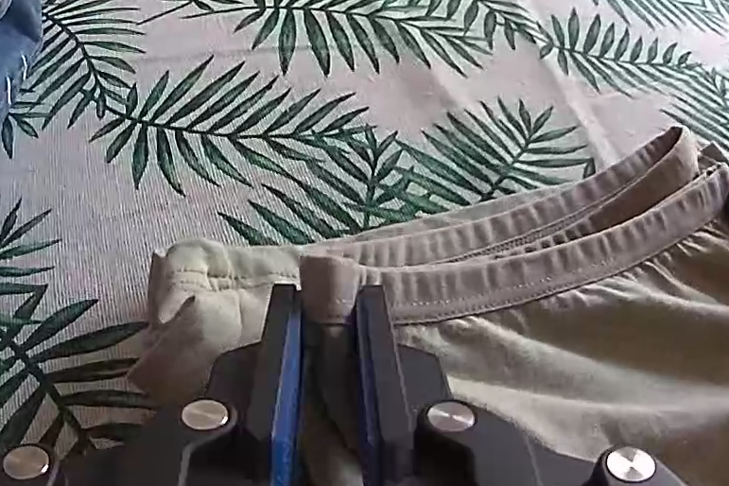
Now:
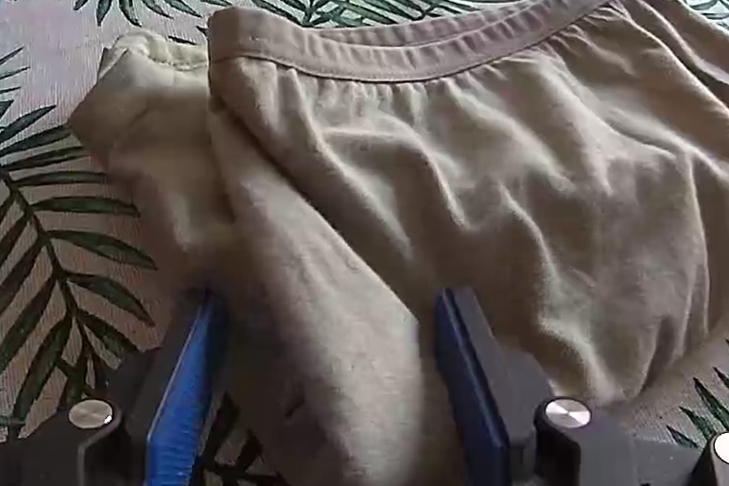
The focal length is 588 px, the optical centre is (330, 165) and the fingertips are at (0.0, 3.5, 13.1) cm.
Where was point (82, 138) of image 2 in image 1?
[149, 394]
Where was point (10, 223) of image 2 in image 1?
[65, 449]
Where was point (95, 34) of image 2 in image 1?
[133, 201]
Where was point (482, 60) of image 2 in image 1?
[572, 285]
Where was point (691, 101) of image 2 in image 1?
out of view
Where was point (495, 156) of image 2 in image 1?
[578, 399]
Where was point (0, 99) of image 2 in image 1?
[32, 281]
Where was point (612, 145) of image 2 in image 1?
[692, 387]
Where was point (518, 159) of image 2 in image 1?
[600, 403]
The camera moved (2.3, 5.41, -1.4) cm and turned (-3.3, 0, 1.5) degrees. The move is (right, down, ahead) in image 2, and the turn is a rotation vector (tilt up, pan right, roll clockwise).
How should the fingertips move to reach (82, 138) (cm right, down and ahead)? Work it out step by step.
Same point in image 1: (149, 394)
Lens distortion: too large to triangulate
Depth by eye ~ 14.2 cm
Right of the camera ~ -6.4 cm
Down from the camera ~ -0.7 cm
From the fingertips = (right, down, depth) - fingertips = (-6.4, -0.7, 14.2) - (0.0, 3.5, 13.1) = (-6.4, -4.2, 1.1) cm
Would the fingertips close on that exact spot? no
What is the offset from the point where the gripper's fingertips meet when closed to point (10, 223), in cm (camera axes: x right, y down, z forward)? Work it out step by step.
Same point in image 1: (65, 449)
Lens distortion: too large to triangulate
Depth by eye ~ 15.1 cm
Right of the camera ~ -9.2 cm
Down from the camera ~ 1.7 cm
From the fingertips = (right, down, depth) - fingertips = (-9.2, 1.7, 15.1) - (0.0, 3.5, 13.1) = (-9.2, -1.8, 2.0) cm
Would the fingertips close on that exact spot? no
